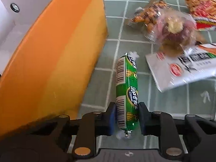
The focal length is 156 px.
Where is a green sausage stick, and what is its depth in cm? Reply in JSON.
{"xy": [126, 84], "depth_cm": 14.9}
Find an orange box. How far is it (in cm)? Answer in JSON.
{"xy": [45, 55], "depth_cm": 9.3}
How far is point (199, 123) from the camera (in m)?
0.085
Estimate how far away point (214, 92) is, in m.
0.176
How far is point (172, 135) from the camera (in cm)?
7.2
